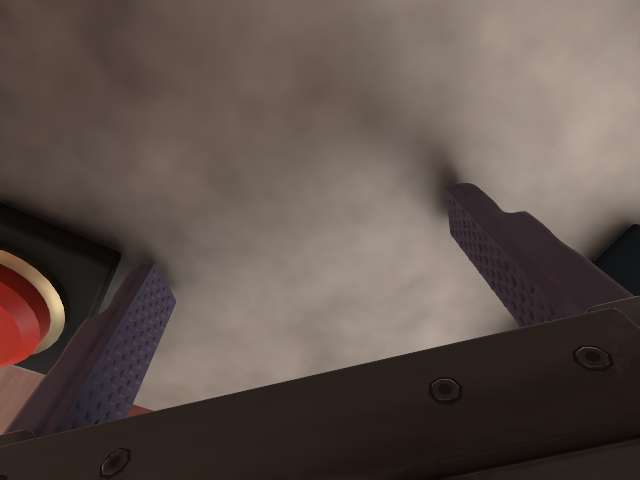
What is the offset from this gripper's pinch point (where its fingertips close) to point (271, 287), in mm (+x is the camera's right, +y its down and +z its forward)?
(-14, 17, 16)

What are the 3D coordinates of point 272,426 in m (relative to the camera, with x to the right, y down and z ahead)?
(-0.007, 0.028, 0.059)

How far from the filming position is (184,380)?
0.190m

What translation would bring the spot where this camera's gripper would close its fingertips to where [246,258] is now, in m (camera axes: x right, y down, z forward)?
(-0.023, 0.005, 0.008)

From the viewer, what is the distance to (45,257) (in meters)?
0.142

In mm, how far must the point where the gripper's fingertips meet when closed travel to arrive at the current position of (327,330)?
49

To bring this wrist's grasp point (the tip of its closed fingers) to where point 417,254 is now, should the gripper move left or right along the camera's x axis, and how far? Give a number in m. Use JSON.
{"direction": "right", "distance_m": 0.047}

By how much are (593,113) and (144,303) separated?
0.171 m

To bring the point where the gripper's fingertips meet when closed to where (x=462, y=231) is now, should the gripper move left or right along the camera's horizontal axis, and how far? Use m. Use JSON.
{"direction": "right", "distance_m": 0.055}

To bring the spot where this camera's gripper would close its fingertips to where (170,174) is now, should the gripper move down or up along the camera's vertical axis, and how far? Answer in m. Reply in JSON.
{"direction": "up", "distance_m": 0.026}

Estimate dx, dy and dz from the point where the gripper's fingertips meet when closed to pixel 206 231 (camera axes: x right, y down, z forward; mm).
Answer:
(-38, -6, 1)

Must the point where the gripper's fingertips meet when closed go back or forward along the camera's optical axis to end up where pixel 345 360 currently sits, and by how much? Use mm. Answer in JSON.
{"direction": "forward", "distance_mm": 38}

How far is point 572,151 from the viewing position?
0.483ft

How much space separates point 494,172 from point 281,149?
0.262ft

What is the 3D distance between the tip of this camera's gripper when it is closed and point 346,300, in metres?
0.036

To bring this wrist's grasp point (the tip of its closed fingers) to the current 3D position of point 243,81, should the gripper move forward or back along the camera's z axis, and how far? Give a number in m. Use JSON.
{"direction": "back", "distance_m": 0.023}

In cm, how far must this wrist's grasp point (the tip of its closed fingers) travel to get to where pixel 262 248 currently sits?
1.8

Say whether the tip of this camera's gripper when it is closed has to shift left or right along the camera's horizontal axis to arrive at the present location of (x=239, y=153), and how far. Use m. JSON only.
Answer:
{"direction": "left", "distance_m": 0.022}

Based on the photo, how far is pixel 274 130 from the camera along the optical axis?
13.7 centimetres

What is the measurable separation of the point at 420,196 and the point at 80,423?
12.7cm
